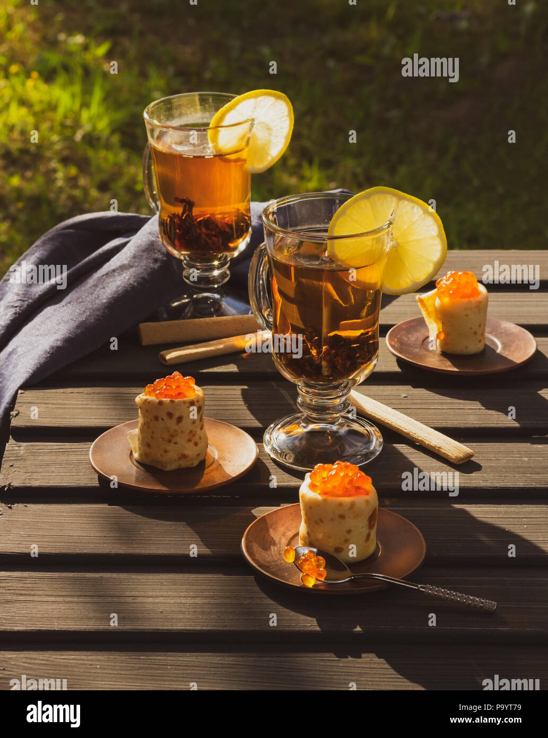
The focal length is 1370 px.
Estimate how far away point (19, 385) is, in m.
0.86
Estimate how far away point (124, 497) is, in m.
0.74
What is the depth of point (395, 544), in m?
0.69
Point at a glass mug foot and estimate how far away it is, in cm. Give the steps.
Pixel: (322, 440)
Endpoints: (263, 442), (381, 440)
Size in the image = √((381 - 263)² + (442 - 440)²) = 118 px
Actual size ≈ 6.8 cm
Depth = focal length · actual size / size in the image = 1370 · 6.8 / 118 = 78.9 cm
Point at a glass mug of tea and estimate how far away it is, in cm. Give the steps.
Pixel: (319, 327)
Endpoints: (311, 195), (328, 463)
Size in the image = √((328 - 311)² + (463 - 195)²) = 269 px
Actual size ≈ 15.1 cm
Depth = focal length · actual size / size in the image = 1370 · 15.1 / 269 = 76.9 cm
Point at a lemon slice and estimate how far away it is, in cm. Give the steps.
Pixel: (407, 237)
Endpoints: (336, 212), (442, 262)
Size in the image = √((442 - 336)² + (262 - 212)²) = 117 px
Actual size ≈ 6.6 cm
Depth = focal length · actual size / size in the image = 1370 · 6.6 / 117 = 77.3 cm
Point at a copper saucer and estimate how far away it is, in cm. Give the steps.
Pixel: (286, 533)
Endpoints: (242, 545), (423, 554)
Size in the image = √((423 - 242)² + (554 - 545)²) = 181 px
Actual size ≈ 9.1 cm
Depth = focal length · actual size / size in the image = 1370 · 9.1 / 181 = 68.9 cm
